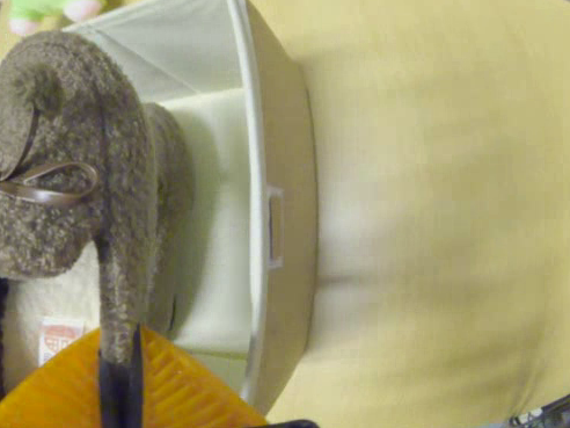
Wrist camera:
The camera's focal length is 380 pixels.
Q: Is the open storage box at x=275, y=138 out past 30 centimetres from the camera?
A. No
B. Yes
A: A
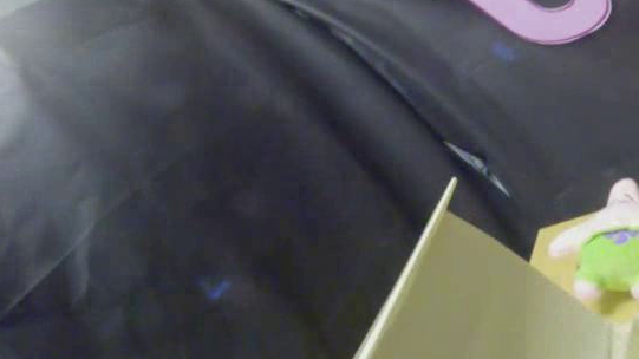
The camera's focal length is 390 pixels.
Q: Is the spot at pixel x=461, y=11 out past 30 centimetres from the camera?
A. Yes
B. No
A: A
